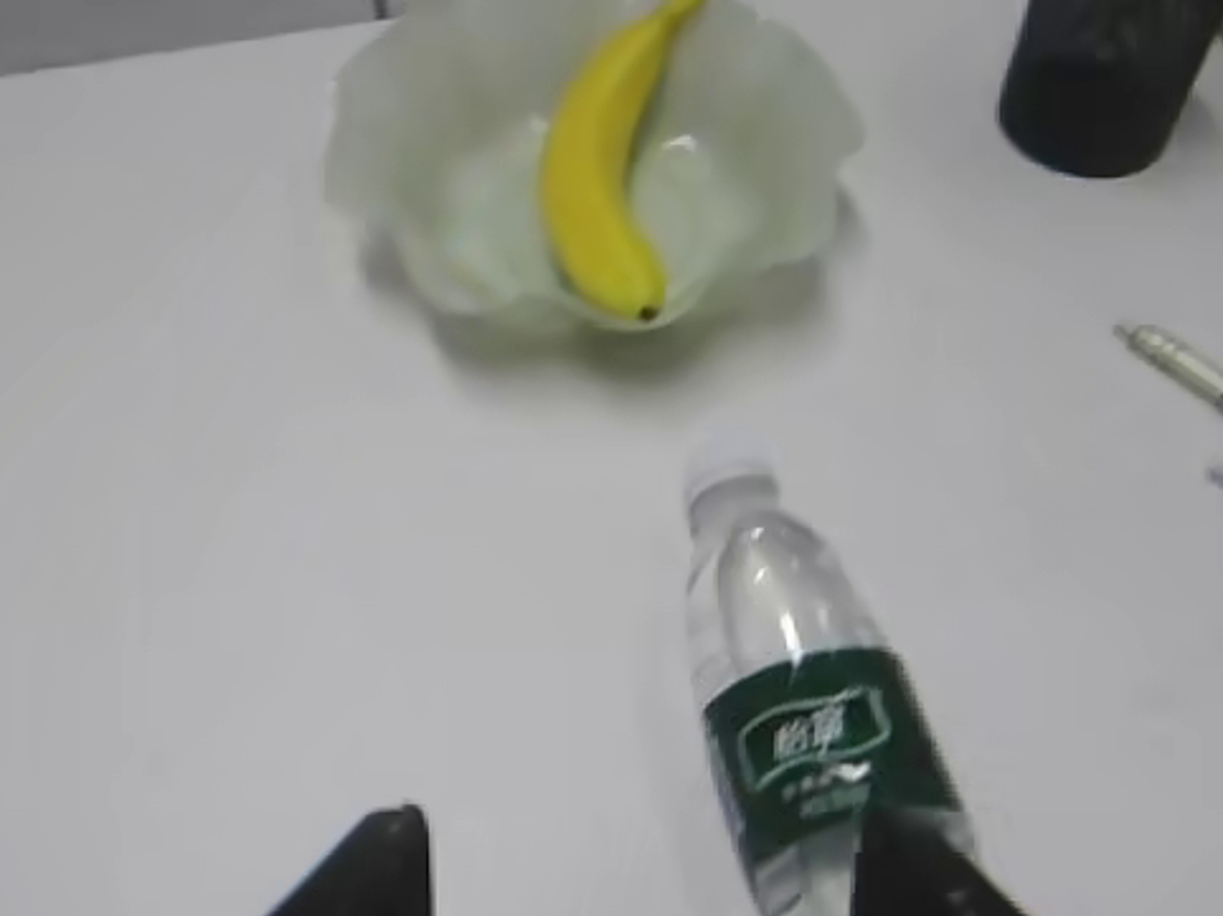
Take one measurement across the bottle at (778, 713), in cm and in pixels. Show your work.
Actual size ≈ 6.3 cm
Edges: (708, 743), (899, 662)
Size in the image = √((899 - 708)² + (743 - 662)²) = 207 px
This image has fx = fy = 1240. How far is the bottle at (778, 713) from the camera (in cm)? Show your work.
Depth = focal length × actual size / size in the image = 1240 × 6.3 / 207 = 37.7 cm
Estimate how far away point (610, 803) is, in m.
0.395
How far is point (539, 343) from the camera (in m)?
0.502
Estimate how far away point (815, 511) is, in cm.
45.8
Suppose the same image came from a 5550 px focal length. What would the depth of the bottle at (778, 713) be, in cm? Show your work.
Depth = focal length × actual size / size in the image = 5550 × 6.3 / 207 = 168.9 cm
